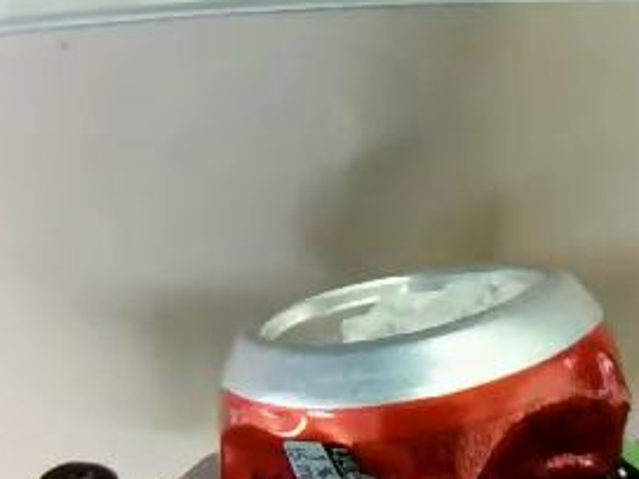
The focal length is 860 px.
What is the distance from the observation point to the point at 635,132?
126mm

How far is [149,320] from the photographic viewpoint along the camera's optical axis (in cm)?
15.3

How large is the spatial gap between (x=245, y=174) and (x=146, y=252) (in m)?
0.023

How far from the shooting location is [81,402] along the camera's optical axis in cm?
16.1

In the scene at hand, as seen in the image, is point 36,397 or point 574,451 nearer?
point 574,451

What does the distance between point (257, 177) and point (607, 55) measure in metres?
0.059

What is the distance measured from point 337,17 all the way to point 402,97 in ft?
0.052

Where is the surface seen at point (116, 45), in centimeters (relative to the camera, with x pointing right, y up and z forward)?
(-3.4, 3.1, 13.6)

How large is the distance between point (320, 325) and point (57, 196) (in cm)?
6.2

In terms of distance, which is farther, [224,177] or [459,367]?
[224,177]

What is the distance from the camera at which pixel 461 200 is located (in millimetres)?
134

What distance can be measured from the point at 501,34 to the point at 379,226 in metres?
0.036

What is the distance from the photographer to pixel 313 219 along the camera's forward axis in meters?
0.140

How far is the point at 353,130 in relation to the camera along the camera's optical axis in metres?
0.134

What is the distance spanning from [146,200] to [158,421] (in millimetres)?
45

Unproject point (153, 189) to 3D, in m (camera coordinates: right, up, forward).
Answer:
(-0.028, 0.008, 0.143)

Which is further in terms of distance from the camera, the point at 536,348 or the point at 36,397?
the point at 36,397

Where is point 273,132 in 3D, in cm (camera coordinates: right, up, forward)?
(-0.7, 1.7, 13.6)

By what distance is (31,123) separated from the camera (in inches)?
5.62

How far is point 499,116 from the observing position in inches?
5.08

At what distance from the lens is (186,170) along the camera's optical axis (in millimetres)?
141
